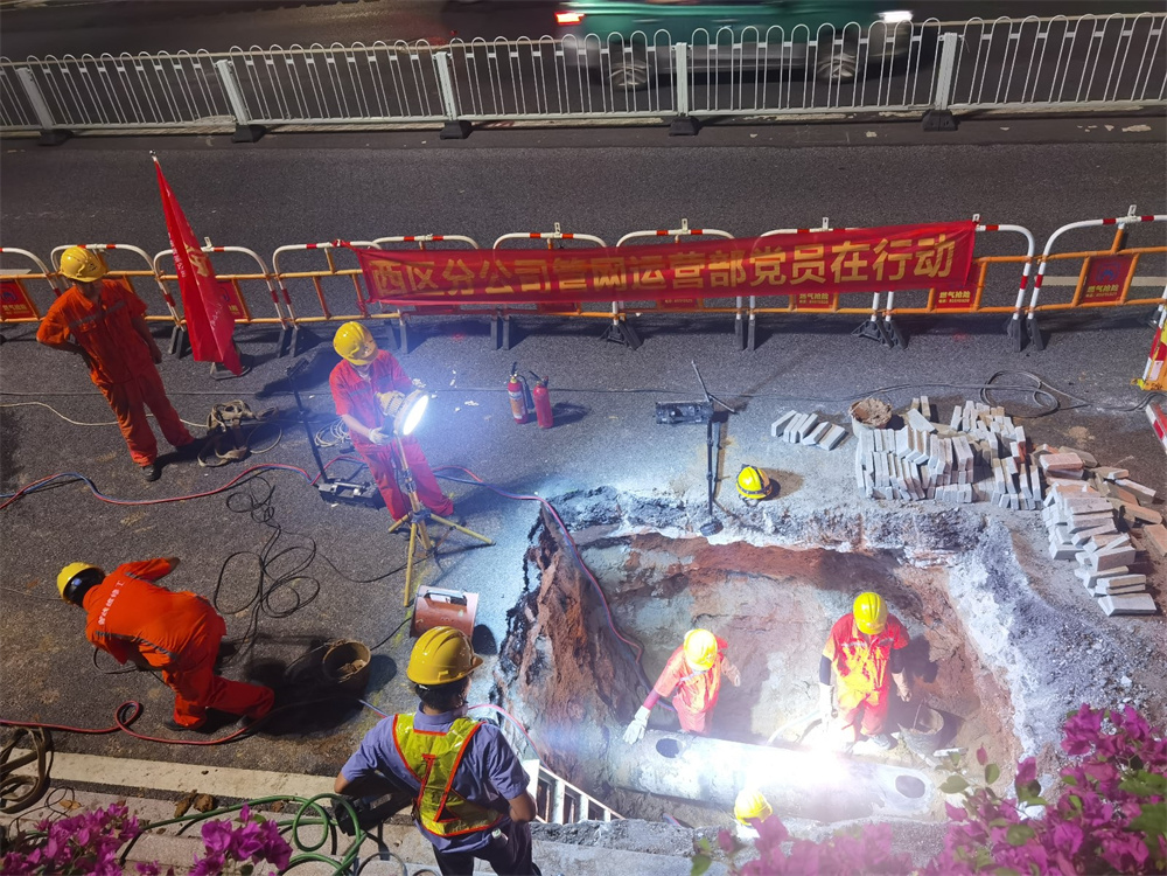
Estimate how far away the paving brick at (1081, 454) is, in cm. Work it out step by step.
Endpoints: (1063, 445), (1097, 466)
Actual size ≈ 25.9 cm
Size in pixels = √((1097 − 1063)² + (466 − 445)²) = 40 px
Focal length ≈ 910 px
Distance from the camera = focal length × actual size ÷ size in pixels = 910 × 25.9 ÷ 40 = 589.2 cm
